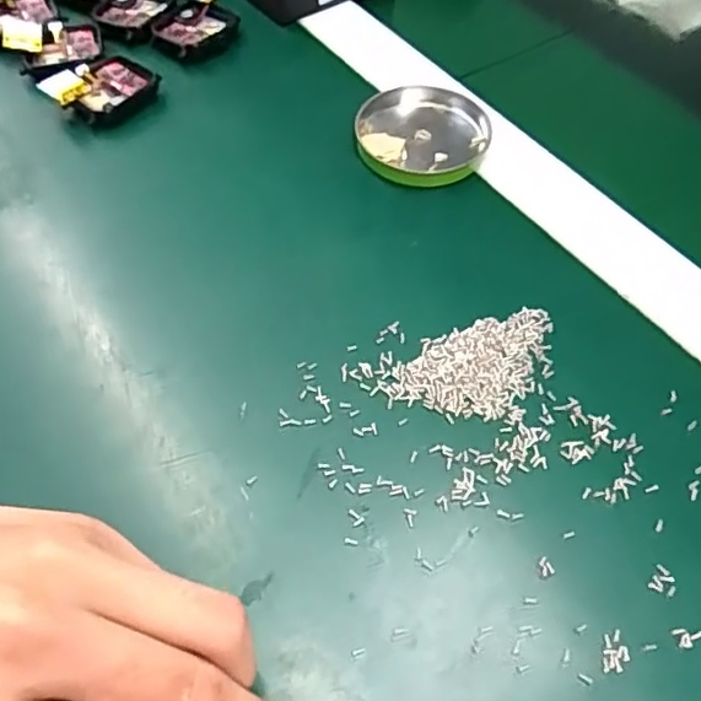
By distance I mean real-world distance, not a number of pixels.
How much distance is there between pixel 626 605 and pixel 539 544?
0.108 ft

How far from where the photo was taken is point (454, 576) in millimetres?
233

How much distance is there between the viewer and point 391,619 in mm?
224

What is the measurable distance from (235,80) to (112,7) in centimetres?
9.1

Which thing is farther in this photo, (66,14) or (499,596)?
(66,14)

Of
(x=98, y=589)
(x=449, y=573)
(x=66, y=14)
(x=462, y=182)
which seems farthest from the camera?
(x=66, y=14)

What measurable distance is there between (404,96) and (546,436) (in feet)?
0.666

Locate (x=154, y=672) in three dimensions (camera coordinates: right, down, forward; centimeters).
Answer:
(-4.5, 7.5, 15.5)

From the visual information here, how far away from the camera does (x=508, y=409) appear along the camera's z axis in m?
0.272

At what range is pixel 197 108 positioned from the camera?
0.380 meters

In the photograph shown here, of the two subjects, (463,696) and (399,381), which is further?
(399,381)

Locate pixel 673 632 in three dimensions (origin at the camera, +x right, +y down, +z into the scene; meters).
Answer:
(0.105, 0.092, 0.224)

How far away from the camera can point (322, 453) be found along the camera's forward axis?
0.847ft

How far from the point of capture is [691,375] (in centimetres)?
28.4

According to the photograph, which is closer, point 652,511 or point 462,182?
point 652,511

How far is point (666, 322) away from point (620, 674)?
14.8 centimetres

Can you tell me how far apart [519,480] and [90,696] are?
6.45 inches

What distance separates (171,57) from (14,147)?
102mm

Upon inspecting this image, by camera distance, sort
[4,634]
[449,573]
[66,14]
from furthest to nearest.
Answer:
1. [66,14]
2. [449,573]
3. [4,634]

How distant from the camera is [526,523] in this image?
0.803 feet

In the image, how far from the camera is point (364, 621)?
22.4 centimetres

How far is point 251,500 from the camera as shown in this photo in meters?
0.249

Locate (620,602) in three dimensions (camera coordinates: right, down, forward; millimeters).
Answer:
(90, 84, 230)
